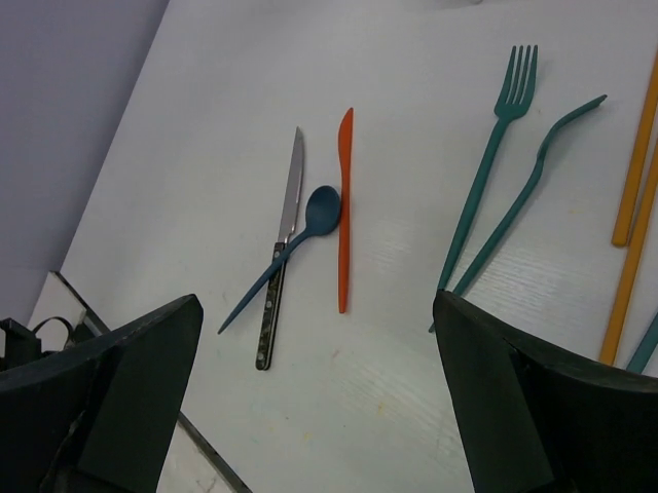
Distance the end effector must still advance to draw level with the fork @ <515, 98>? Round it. about 18 centimeters
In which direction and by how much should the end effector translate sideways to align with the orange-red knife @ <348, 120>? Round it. right by 2 centimeters
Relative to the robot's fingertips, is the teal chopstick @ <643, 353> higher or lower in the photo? lower
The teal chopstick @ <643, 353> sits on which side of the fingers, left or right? right
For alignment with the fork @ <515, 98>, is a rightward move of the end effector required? yes
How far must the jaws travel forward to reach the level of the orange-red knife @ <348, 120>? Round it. about 25 centimeters
